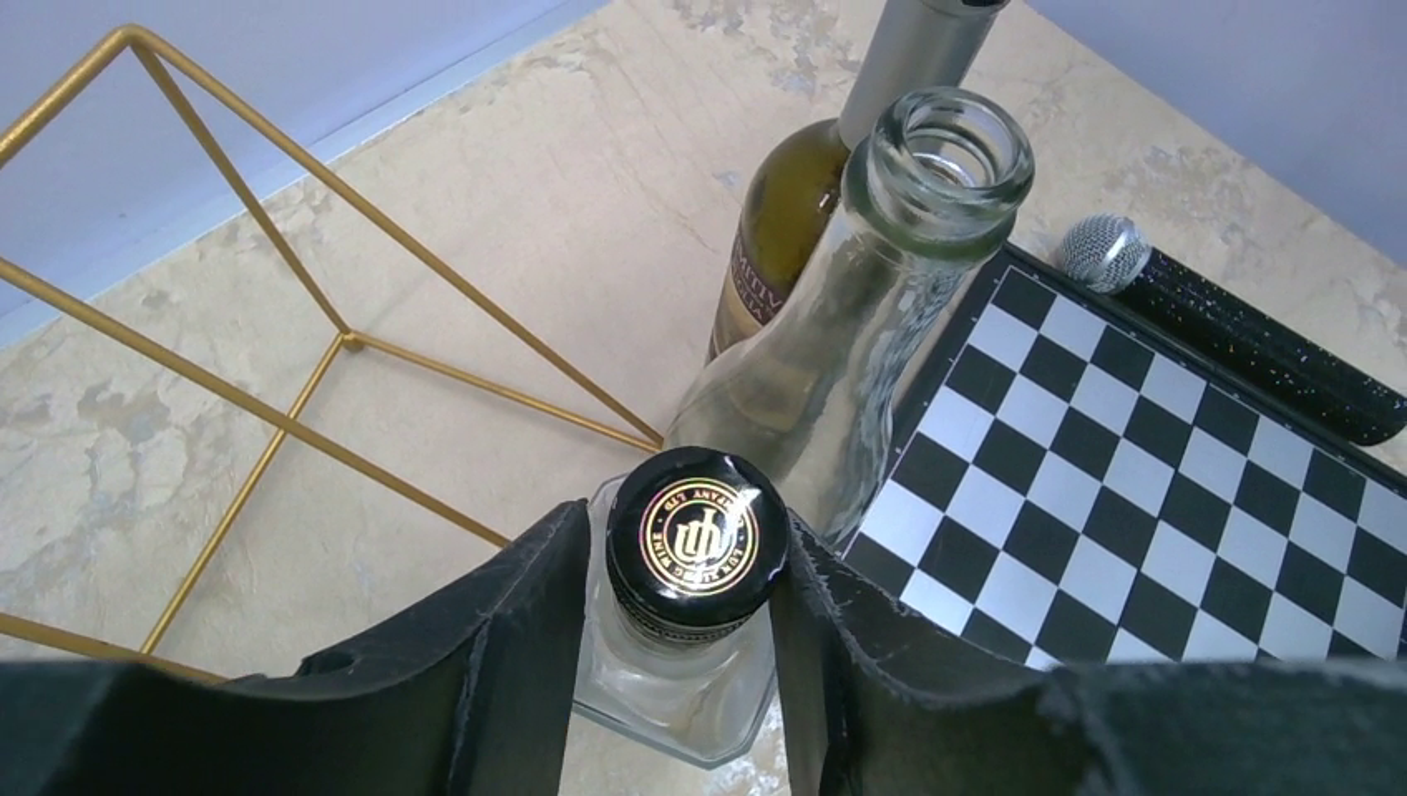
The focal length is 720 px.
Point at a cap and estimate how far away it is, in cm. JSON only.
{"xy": [696, 523], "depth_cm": 11.3}
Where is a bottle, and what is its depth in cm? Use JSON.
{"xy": [929, 33], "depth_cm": 17.7}
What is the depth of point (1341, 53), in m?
0.497
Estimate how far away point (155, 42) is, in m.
0.224
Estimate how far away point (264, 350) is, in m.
0.404
